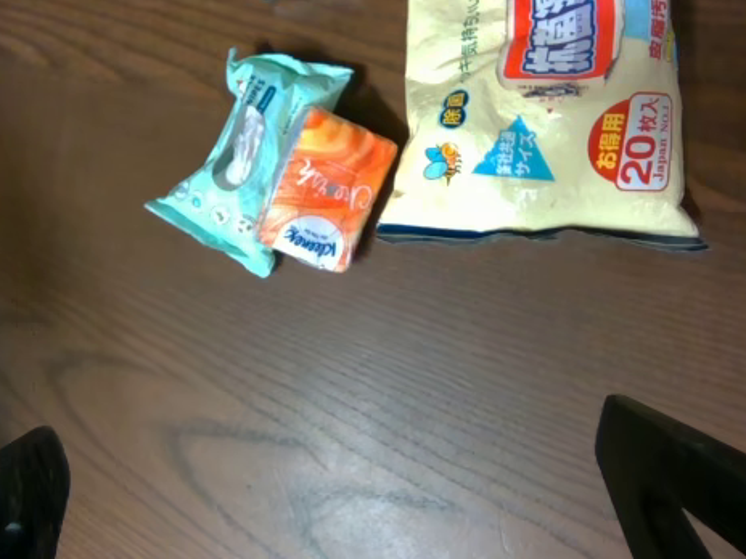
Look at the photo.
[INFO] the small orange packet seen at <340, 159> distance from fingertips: 18.5 cm
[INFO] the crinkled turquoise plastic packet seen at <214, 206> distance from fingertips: 21.3 cm
